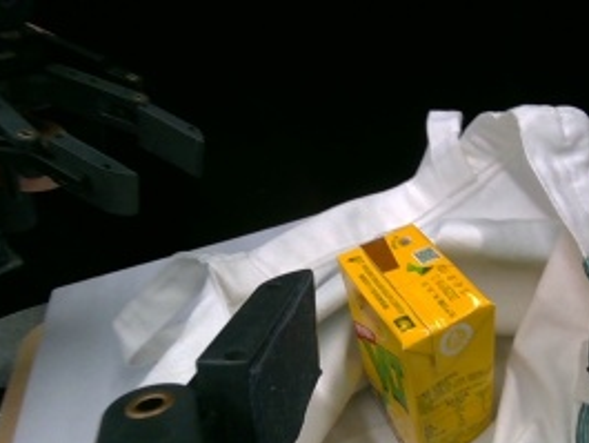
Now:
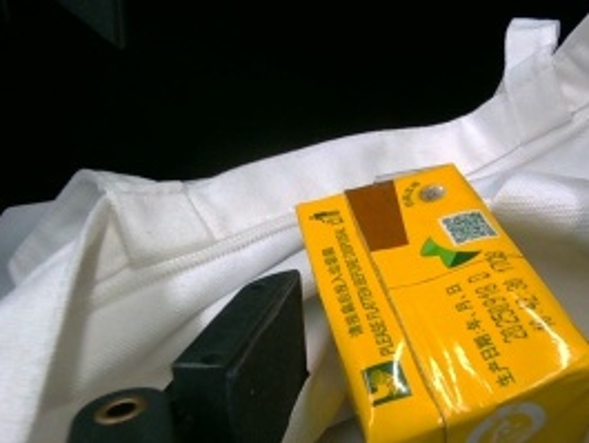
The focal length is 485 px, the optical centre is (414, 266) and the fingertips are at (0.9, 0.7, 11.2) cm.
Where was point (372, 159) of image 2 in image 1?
[352, 219]
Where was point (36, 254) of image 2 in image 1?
[138, 312]
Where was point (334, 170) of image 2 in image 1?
[331, 230]
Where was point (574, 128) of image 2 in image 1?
[479, 183]
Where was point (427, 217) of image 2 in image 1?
[406, 253]
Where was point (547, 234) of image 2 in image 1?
[468, 253]
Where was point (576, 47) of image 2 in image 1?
[472, 136]
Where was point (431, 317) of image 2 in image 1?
[417, 296]
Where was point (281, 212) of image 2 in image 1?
[307, 261]
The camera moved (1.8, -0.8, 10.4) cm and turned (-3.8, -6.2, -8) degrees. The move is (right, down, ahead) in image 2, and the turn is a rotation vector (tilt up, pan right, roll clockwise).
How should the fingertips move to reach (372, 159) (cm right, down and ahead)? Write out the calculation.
In image 1: (352, 219)
Lens distortion: small
With the camera's turn undone = (352, 219) rotated by (3.8, 6.2, 8) degrees = (414, 182)
Disparity in x = 414 - 372 = 42 px
Pixels from centre = 414 - 414 = 0 px
Depth = (focal length · move right - pixels from centre · move ahead) / disparity = (485 · 1.8 - 0 · 10.4) / 42 = (873 - 0) / 42 = 873 / 42 = 20.8 cm
Right of the camera = (x - centre x) · depth / focal length = (372 - 414) · 20.8 / 485 = -1.8 cm
Down from the camera = (y - centre y) · depth / focal length = (159 - 266) · 20.8 / 485 = -4.6 cm
Offset = (right, down, depth) - fingertips = (-1.8, -4.6, 20.8) - (0.9, 0.7, 11.2) = (-2.7, -5.3, 9.6) cm
Between the fingers? no
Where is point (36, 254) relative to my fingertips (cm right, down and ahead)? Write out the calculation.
In image 1: (138, 312)
Lens distortion: small
With the camera's turn undone = (138, 312) rotated by (3.8, 6.2, 8) degrees = (203, 245)
Disparity in x = 203 - 36 = 167 px
Pixels from centre = 203 - 414 = -211 px
Depth = (focal length · move right - pixels from centre · move ahead) / disparity = (485 · 1.8 - (-211) · 10.4) / 167 = (873 - (-2194.4)) / 167 = 3067.4 / 167 = 18.4 cm
Right of the camera = (x - centre x) · depth / focal length = (36 - 414) · 18.4 / 485 = -14.3 cm
Down from the camera = (y - centre y) · depth / focal length = (254 - 266) · 18.4 / 485 = -0.5 cm
Offset = (right, down, depth) - fingertips = (-14.3, -0.5, 18.4) - (0.9, 0.7, 11.2) = (-15.2, -1.2, 7.2) cm
Between the fingers? no
